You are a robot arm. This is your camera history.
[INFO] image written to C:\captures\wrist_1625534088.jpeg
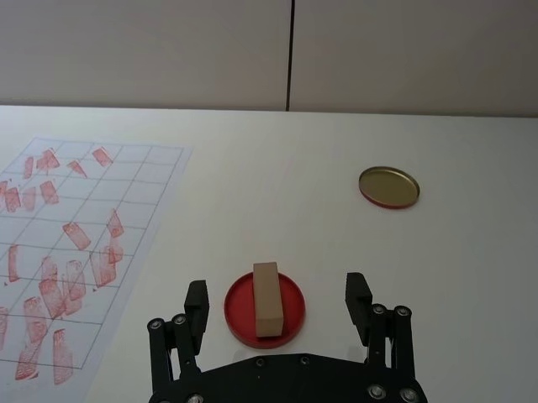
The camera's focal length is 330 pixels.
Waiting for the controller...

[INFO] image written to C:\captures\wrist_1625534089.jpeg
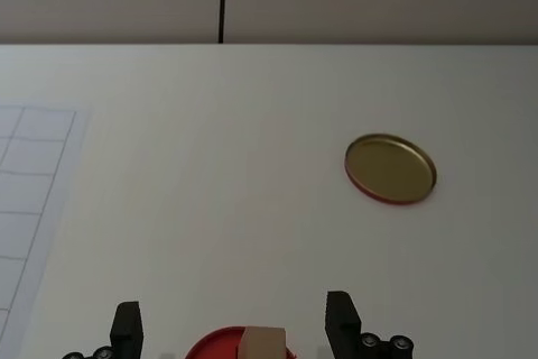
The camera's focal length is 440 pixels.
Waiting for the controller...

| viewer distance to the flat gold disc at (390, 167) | 33.1 centimetres. |
